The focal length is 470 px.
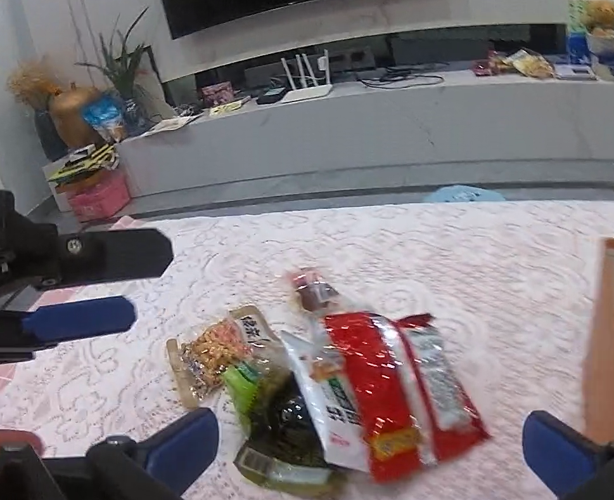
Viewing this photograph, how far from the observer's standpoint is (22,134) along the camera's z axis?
2451 mm

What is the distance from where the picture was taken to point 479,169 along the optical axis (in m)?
1.594

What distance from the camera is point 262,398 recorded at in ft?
1.080

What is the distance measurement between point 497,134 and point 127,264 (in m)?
1.633

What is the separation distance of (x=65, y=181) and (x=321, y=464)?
2.279m

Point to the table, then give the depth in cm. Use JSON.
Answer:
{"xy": [507, 254], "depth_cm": 46.4}

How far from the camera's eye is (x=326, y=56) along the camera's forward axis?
182.5 cm

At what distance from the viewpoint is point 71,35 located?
215.6cm

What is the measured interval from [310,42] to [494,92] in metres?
0.791

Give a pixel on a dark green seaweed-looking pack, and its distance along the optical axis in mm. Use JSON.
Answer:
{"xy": [285, 425], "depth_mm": 314}

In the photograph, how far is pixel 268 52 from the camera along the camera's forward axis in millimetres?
1934

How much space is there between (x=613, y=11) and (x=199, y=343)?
176.9cm

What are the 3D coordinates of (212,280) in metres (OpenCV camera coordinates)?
(-0.117, 0.035, 0.582)

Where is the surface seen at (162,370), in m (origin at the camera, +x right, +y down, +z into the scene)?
(-0.148, 0.117, 0.456)

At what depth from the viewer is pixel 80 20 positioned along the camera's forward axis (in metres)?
2.086

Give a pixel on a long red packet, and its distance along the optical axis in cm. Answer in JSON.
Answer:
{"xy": [380, 381], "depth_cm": 29.9}

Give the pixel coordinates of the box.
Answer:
[602, 330]

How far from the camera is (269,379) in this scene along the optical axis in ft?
1.126

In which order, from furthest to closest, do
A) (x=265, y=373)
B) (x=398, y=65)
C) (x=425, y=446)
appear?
(x=398, y=65) > (x=265, y=373) > (x=425, y=446)

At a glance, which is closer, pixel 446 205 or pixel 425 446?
pixel 425 446

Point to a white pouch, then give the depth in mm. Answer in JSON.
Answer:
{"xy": [313, 386], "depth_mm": 315}

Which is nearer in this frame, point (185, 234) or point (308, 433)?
point (308, 433)
